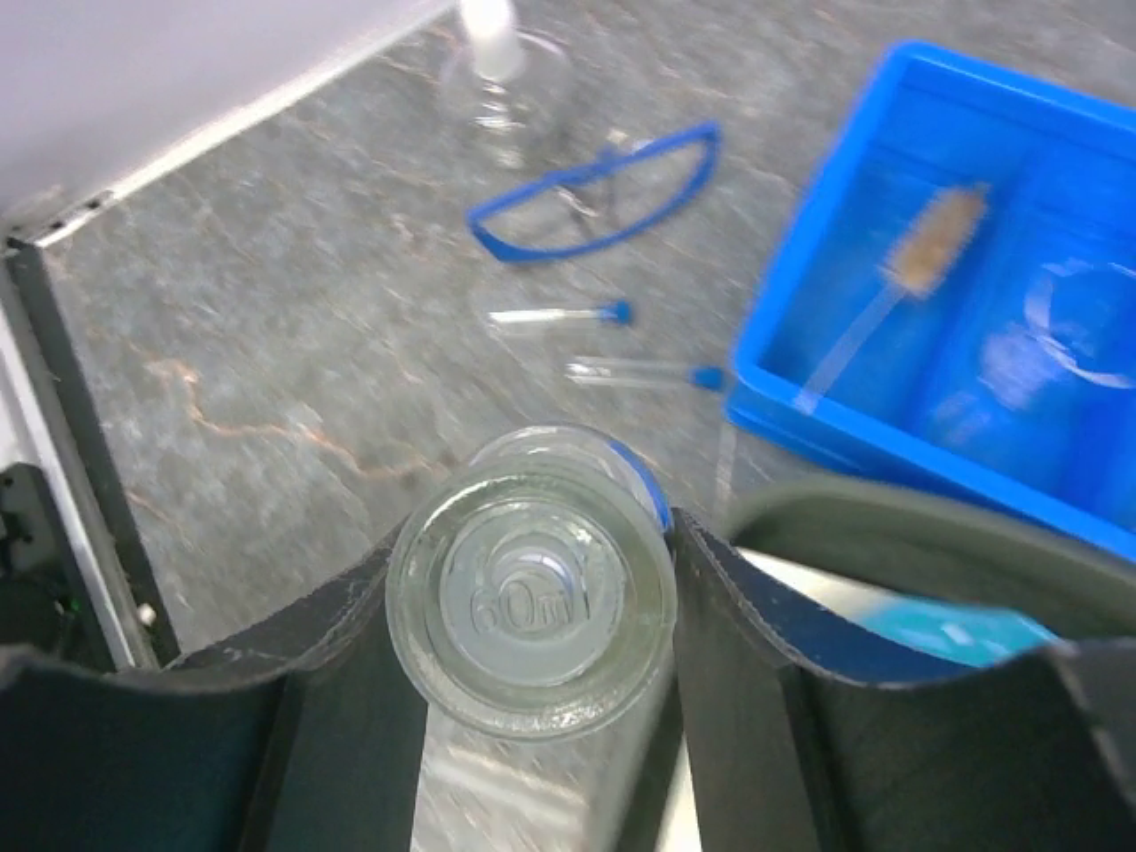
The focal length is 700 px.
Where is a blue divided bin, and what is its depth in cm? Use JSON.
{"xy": [987, 394], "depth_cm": 36.9}
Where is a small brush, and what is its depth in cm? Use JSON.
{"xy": [920, 258], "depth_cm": 35.8}
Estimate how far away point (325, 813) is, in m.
0.07
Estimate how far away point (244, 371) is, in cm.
43.0
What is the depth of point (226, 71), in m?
0.51
